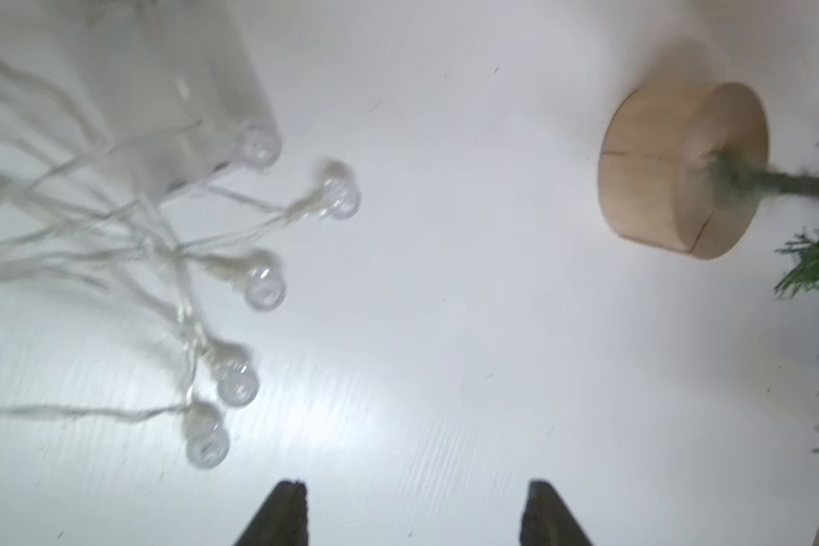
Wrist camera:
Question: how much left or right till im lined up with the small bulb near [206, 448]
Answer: Estimate: 88 millimeters left.

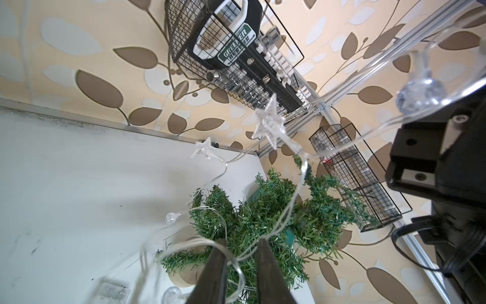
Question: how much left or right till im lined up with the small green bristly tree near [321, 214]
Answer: Estimate: 108 millimeters right.

